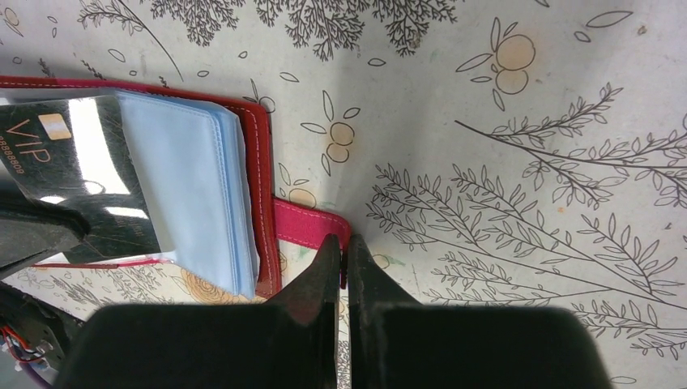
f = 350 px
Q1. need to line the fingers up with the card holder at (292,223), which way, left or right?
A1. left

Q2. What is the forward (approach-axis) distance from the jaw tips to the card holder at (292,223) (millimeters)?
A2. 11

